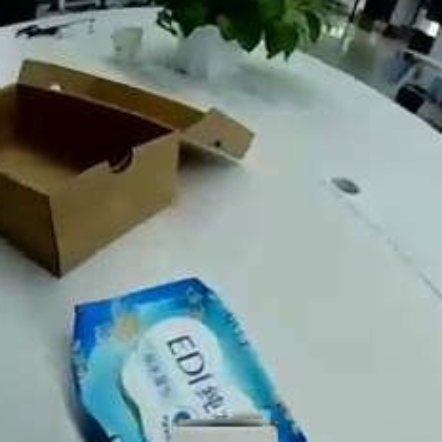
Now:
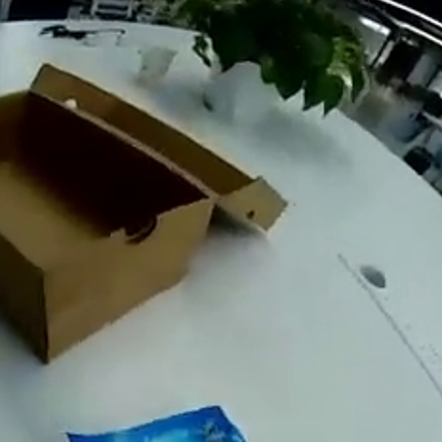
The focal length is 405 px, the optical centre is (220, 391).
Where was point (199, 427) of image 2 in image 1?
[181, 294]
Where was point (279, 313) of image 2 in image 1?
[254, 220]
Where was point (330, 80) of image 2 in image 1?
[286, 28]
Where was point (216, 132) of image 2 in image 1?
[189, 90]
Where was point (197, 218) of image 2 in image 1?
[170, 151]
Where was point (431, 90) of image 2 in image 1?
[415, 28]
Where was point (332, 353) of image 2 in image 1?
[306, 245]
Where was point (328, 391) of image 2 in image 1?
[303, 274]
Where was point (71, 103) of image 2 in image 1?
[55, 87]
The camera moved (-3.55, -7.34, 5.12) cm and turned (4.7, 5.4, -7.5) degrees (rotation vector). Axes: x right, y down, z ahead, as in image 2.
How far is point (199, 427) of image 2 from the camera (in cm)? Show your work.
Match in image 1: (181, 294)
Lens distortion: small
Corrected for the turn = (181, 294) rotated by (-4.7, -5.4, 7.5) degrees = (154, 321)
Parallax in y = 321 - 427 = -106 px
Pixels from centre = 321 - 391 = -70 px
Depth = (focal length * move down - pixels from centre * move ahead) / parallax = (405 * (-7.34) - (-70) * 5.12) / (-106) = (-2972.7 - (-358.4)) / (-106) = -2614.3 / (-106) = 24.7 cm
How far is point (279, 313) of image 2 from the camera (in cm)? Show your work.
Match in image 1: (254, 220)
Lens distortion: too large to triangulate
Depth by eye ~ 37.0 cm
